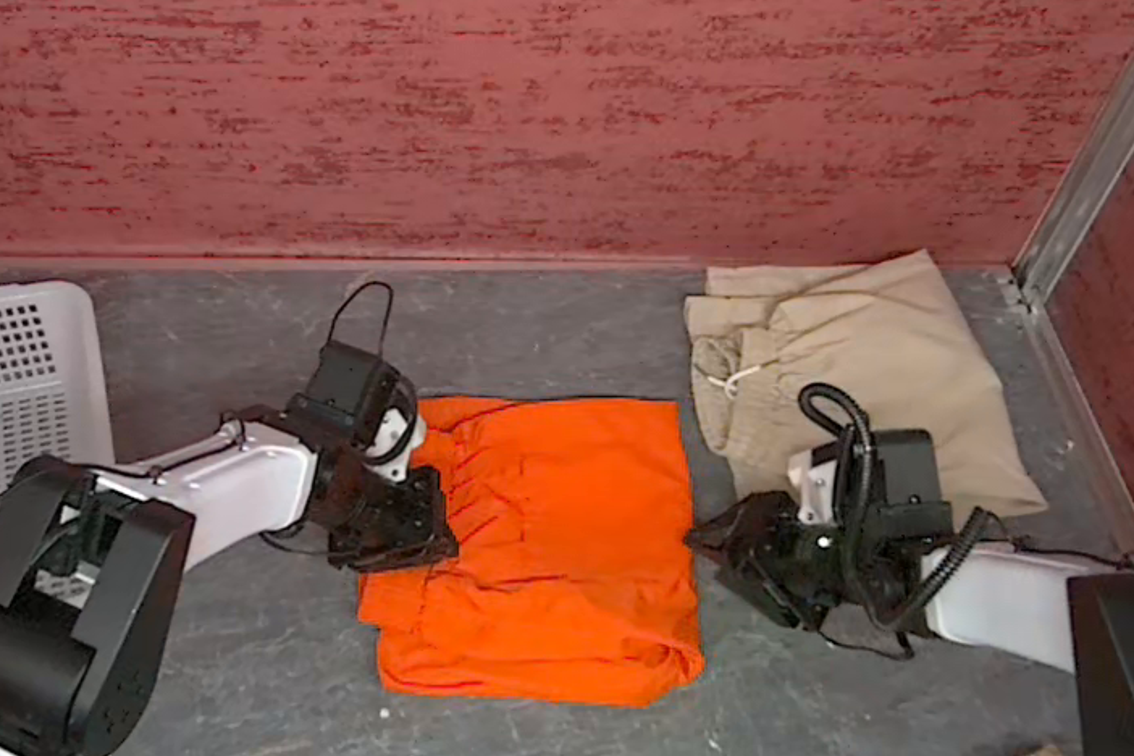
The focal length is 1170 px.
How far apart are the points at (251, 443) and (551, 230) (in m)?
0.60
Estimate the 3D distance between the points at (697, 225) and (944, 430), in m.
0.32
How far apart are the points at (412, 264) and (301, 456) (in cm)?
56.0
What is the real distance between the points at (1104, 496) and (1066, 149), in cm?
34.4
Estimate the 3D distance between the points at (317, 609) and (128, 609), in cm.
44.5
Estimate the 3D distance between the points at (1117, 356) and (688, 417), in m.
0.44
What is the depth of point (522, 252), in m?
1.27
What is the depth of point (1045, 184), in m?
1.19
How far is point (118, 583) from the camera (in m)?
0.55
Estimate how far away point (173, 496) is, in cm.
59.6
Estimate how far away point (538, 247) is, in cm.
126.6
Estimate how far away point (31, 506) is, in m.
0.57
